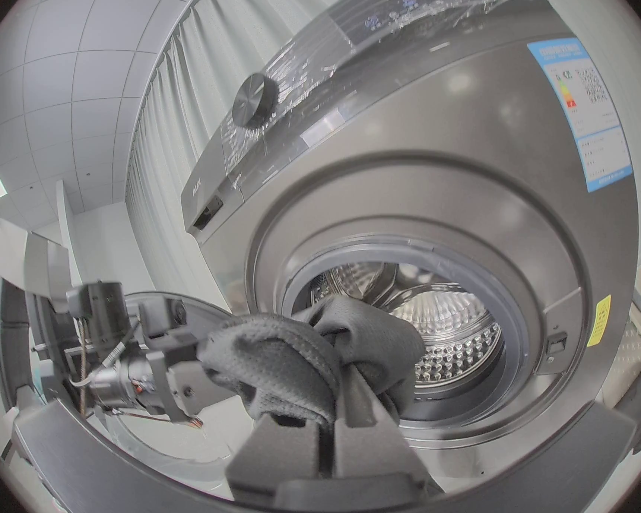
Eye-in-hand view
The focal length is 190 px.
<question>At what distance from the camera does point x=409, y=135 appear, in centimeters? Round it.</question>
<answer>The scene depth at point x=409, y=135 is 12 centimeters.</answer>
<question>Checking: how far is point x=399, y=145 from my camera right now, in centimeters? Round it.</question>
<answer>The distance from the camera to point x=399, y=145 is 12 centimeters.</answer>
<question>Distance of point x=436, y=235 from the lens, in centimeters? Round it.</question>
<answer>Seen from the camera, point x=436, y=235 lies at a depth of 14 centimeters.</answer>
<question>Please tell me whether point x=184, y=178 or point x=192, y=113 is farther from the camera.</question>
<answer>Depth comparison of point x=184, y=178 and point x=192, y=113: the farther is point x=184, y=178.</answer>
